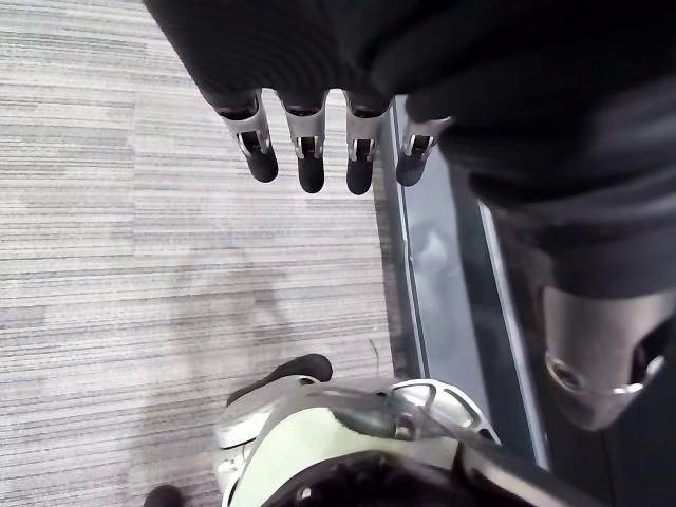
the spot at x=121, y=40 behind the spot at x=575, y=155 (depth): 21.0 in
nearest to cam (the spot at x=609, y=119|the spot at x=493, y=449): the spot at x=609, y=119
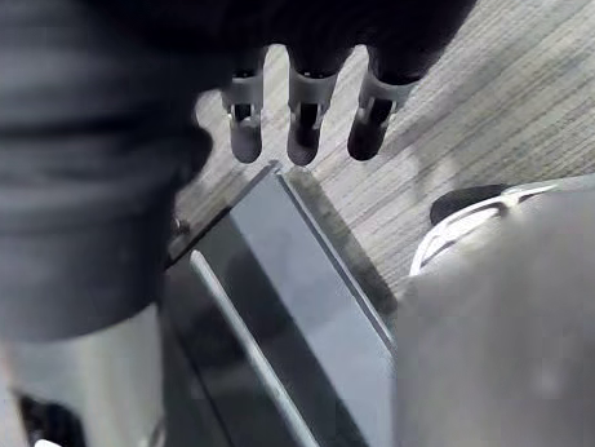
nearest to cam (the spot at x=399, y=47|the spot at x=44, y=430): the spot at x=44, y=430
